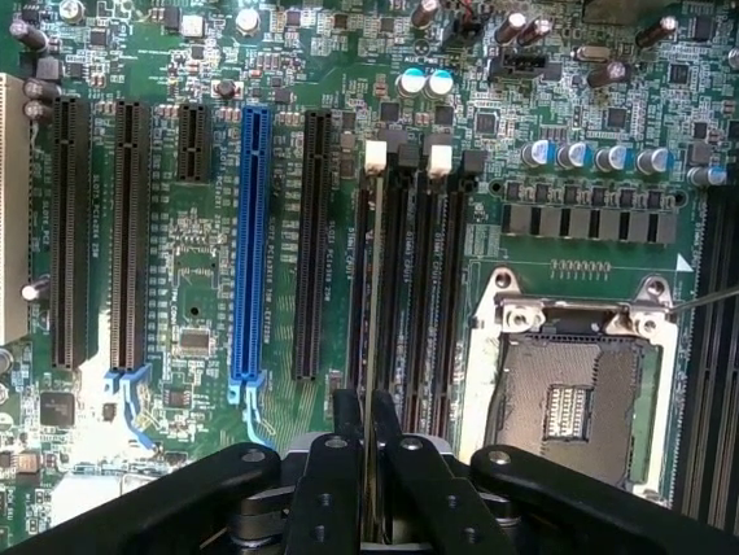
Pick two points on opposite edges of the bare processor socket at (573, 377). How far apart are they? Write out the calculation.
True size ≈ 7.8 cm
Opposite edges: (466, 368), (674, 387)
Size in the image = √((674 - 466)² + (387 - 368)²) = 209 px
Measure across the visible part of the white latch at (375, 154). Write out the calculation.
True size ≈ 1.1 cm
Opposite edges: (375, 140), (375, 174)
Size in the image = 174 - 140 = 34 px
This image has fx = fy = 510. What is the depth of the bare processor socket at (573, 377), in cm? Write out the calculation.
Distance = focal length · true size / size in the image = 510 · 7.8 / 209 = 19.0 cm
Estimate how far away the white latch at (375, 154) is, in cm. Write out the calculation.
Distance = focal length · true size / size in the image = 510 · 1.1 / 34 = 16.5 cm
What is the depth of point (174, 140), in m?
0.174
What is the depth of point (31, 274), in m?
0.175
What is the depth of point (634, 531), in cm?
7.7
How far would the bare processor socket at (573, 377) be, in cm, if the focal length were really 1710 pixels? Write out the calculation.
Distance = focal length · true size / size in the image = 1710 · 7.8 / 209 = 63.8 cm
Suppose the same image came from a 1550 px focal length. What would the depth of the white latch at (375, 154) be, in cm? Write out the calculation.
Distance = focal length · true size / size in the image = 1550 · 1.1 / 34 = 50.1 cm
